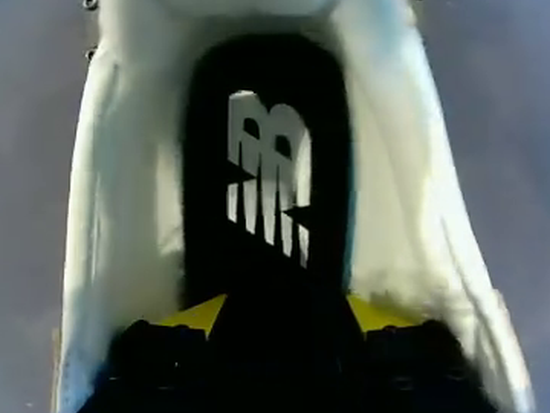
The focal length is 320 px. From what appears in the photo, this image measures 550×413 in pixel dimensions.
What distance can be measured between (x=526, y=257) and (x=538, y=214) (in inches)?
1.09

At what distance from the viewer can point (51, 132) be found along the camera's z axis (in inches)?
5.48

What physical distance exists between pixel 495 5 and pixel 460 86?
8.0cm

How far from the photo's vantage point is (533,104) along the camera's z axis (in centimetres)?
14.8

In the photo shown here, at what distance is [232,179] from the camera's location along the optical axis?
0.11 m

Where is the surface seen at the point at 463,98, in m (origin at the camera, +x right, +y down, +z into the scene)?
(0.102, -0.056, 0.146)

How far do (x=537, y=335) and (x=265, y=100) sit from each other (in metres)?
0.23

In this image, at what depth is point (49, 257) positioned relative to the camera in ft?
0.47

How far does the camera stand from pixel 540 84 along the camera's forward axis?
14.8cm

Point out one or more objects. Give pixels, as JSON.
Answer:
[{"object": "black insole", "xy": [269, 182]}]

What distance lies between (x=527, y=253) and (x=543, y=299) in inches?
1.64

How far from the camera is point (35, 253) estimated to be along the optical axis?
14.2 cm

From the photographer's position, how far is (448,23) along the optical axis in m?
0.14

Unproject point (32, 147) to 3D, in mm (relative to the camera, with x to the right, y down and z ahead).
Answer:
(-134, -28, 139)

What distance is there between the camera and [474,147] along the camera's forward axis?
148 millimetres
